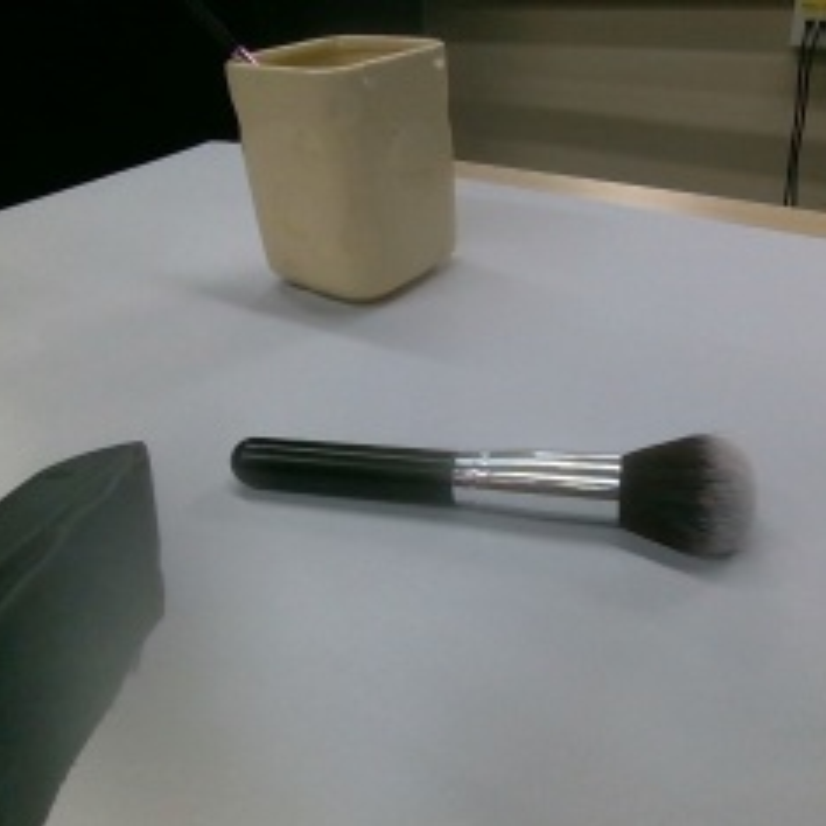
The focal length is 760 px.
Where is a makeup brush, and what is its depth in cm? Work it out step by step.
Location: (670, 491)
Opposite edges: (327, 495), (750, 495)
Apparent span = 750 - 327 = 423 px
Actual span ≈ 13.0 cm
Distance from the camera = focal length × actual span / apparent span = 760 × 13.0 / 423 = 23.4 cm
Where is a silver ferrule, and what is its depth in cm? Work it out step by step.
Location: (537, 481)
Opposite edges: (452, 477), (616, 489)
Apparent span = √((616 - 452)² + (489 - 477)²) = 164 px
Actual span ≈ 5.0 cm
Distance from the camera = focal length × actual span / apparent span = 760 × 5.0 / 164 = 23.2 cm
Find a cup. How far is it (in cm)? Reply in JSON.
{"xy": [341, 96], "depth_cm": 31.4}
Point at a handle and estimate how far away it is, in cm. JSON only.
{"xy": [386, 474], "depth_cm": 24.2}
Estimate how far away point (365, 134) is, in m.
0.33
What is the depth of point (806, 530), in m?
0.22
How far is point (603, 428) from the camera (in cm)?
27.4
